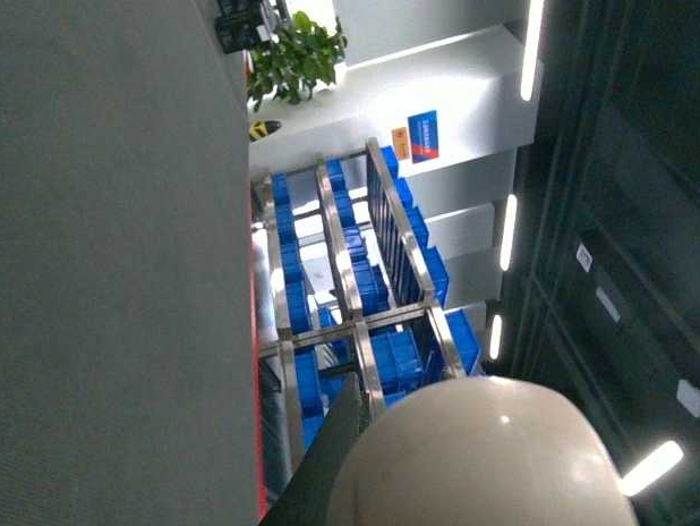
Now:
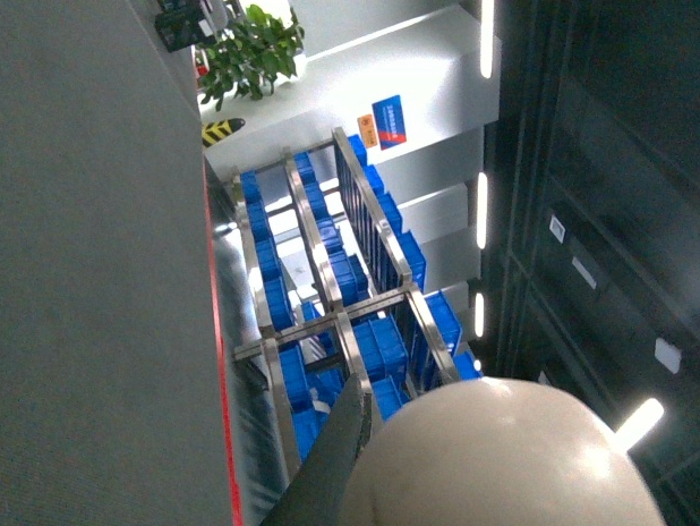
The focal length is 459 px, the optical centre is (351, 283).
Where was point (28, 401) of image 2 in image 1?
[97, 388]
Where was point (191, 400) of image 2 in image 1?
[229, 399]
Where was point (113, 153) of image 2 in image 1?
[176, 150]
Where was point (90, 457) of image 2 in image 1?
[144, 448]
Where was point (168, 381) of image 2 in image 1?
[211, 378]
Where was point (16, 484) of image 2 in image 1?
[84, 468]
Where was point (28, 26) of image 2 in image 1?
[114, 24]
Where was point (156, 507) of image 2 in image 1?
[196, 503]
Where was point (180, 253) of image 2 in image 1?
[226, 252]
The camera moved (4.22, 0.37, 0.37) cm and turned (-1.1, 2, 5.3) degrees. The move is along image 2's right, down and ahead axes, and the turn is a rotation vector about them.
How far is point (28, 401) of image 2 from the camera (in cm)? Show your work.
In image 1: (97, 388)
Lens distortion: small
With the camera's turn undone = (97, 388) rotated by (1.1, -2, -5.3) degrees = (88, 405)
Parallax in x = 88 - 28 = 60 px
Pixels from centre = 88 - 351 = -263 px
Depth = (focal length * move right - pixels from centre * move ahead) / parallax = (459 * 4.22 - (-263) * 0.37) / 60 = (1936.98 - (-97.31)) / 60 = 2034.29 / 60 = 33.9 cm
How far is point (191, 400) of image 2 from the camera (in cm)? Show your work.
In image 1: (229, 399)
Lens distortion: small
With the camera's turn undone = (229, 399) rotated by (1.1, -2, -5.3) degrees = (223, 402)
Parallax in x = 223 - 191 = 32 px
Pixels from centre = 223 - 351 = -128 px
Depth = (focal length * move right - pixels from centre * move ahead) / parallax = (459 * 4.22 - (-128) * 0.37) / 32 = (1936.98 - (-47.36)) / 32 = 1984.34 / 32 = 62.0 cm
